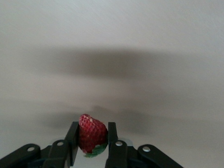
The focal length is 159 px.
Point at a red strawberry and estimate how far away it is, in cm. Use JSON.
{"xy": [90, 131], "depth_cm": 14.0}
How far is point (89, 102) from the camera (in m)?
0.19
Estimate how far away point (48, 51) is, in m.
0.17
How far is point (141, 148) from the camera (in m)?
0.11
